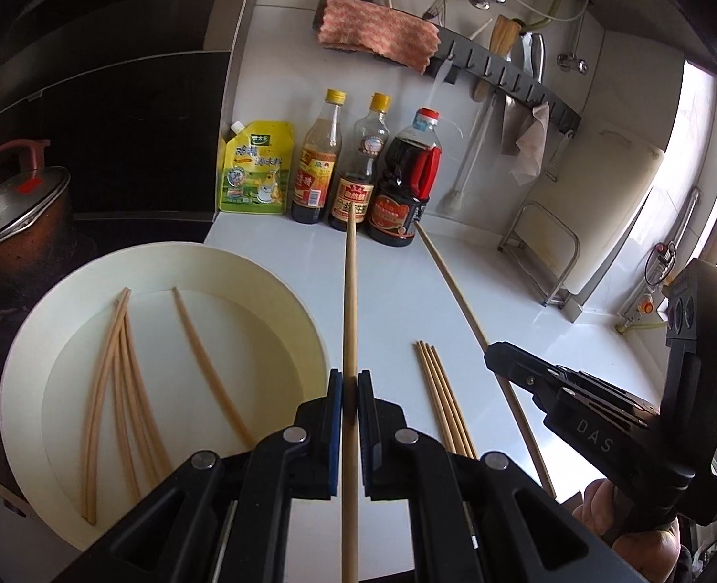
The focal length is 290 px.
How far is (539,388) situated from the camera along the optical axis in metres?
0.130

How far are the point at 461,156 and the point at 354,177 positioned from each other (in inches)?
9.82

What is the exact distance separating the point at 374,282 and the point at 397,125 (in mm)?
307

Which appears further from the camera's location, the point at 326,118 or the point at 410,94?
the point at 410,94

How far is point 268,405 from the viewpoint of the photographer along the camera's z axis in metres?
0.220

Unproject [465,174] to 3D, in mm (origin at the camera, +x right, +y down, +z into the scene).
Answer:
(230, -253, 565)

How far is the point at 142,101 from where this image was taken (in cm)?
29.3

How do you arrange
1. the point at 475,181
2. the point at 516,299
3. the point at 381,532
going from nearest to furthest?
the point at 381,532
the point at 516,299
the point at 475,181

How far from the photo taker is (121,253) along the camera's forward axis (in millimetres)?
224

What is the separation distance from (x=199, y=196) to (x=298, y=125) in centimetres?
21.4

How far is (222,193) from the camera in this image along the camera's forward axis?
474 millimetres

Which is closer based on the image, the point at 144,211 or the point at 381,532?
the point at 381,532

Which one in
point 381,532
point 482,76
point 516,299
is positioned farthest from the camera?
point 516,299

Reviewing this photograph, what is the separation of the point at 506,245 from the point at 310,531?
0.732 m

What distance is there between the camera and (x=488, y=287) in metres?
0.526

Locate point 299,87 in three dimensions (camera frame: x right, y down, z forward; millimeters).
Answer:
(-100, -359, 414)

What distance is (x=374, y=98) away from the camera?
0.398 meters

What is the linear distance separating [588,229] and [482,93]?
341 millimetres

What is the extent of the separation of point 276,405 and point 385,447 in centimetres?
17.3

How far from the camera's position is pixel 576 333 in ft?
1.661

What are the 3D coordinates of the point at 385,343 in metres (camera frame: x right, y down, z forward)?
(0.033, 0.062, 0.346)

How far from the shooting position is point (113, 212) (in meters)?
0.393

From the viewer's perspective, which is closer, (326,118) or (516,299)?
(326,118)
